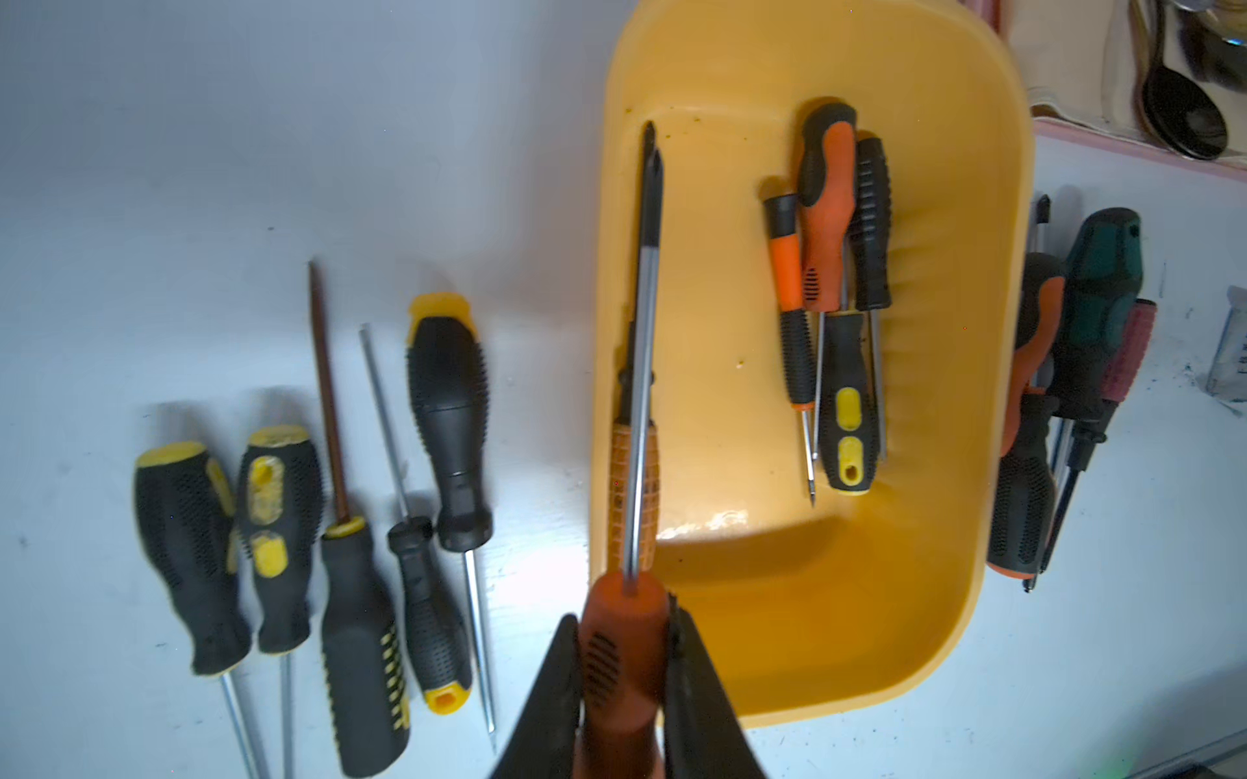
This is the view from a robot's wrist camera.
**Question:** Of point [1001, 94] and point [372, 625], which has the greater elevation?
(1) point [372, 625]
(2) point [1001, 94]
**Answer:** 2

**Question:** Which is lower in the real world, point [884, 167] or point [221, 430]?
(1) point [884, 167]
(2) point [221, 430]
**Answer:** 2

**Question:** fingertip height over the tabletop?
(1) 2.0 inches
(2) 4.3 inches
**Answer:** 2

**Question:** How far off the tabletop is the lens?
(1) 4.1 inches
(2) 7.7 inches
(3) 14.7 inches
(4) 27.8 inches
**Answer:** 2

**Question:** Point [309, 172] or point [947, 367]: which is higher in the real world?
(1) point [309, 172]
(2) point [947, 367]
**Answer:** 2

